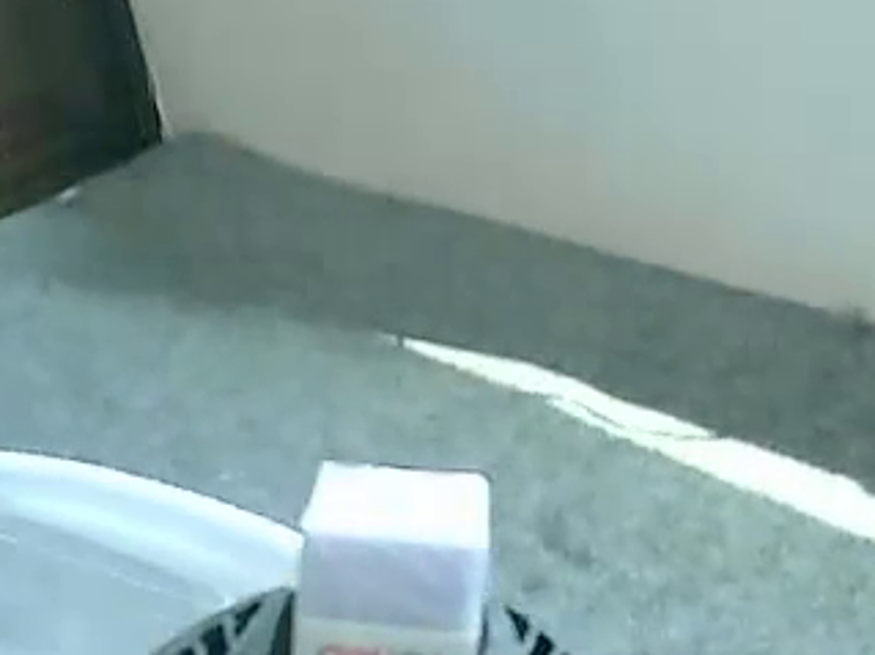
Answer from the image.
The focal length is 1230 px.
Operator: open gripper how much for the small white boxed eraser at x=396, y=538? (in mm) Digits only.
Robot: 17
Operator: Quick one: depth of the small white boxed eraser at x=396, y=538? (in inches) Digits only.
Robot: 4.6
